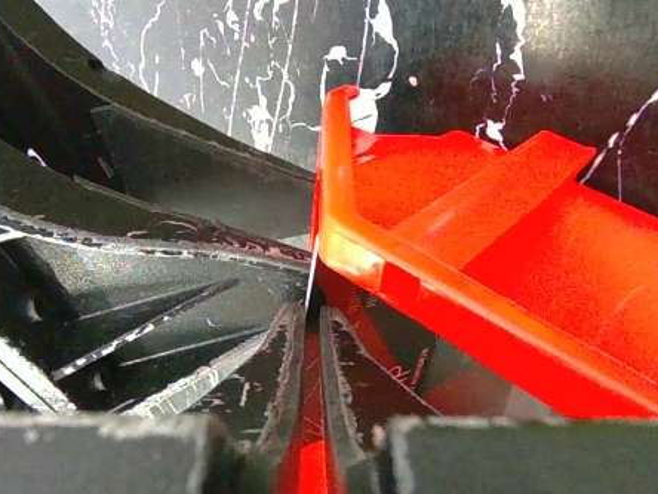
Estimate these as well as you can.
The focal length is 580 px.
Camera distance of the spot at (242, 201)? 17.3cm.
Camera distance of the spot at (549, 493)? 3.2cm.
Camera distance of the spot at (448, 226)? 10.9cm.
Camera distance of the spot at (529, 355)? 8.9cm.
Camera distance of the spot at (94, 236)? 11.7cm.
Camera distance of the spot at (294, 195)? 17.4cm.
